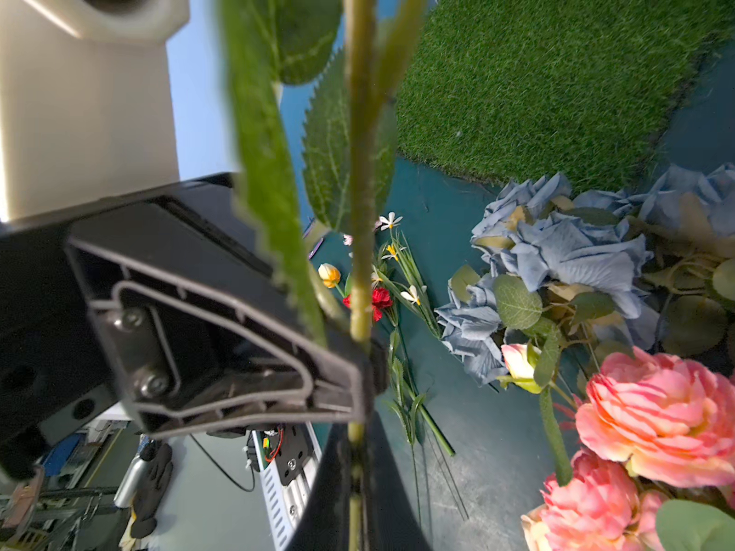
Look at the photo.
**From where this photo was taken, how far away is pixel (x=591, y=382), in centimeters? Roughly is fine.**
20

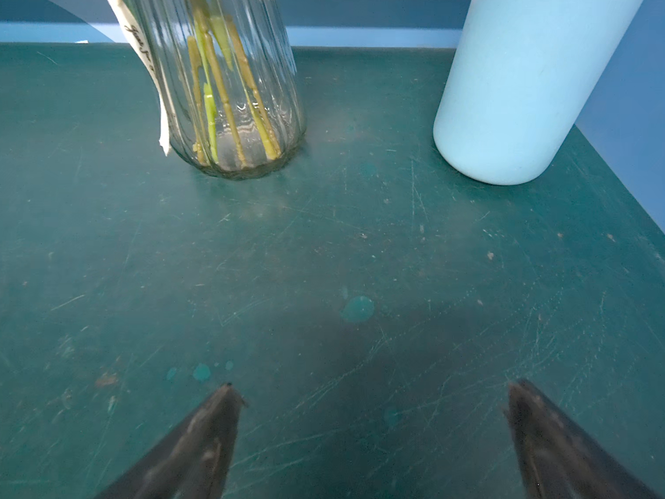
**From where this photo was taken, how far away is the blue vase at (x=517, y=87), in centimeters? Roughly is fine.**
17

